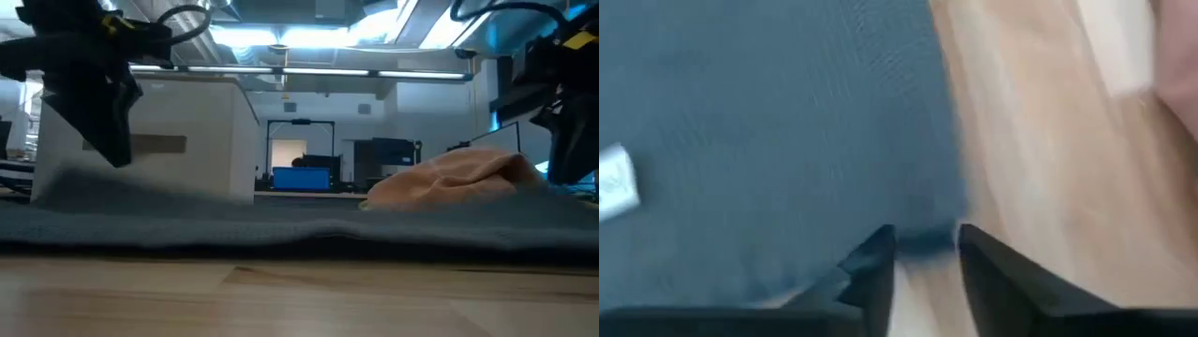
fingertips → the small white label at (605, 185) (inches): 6.3
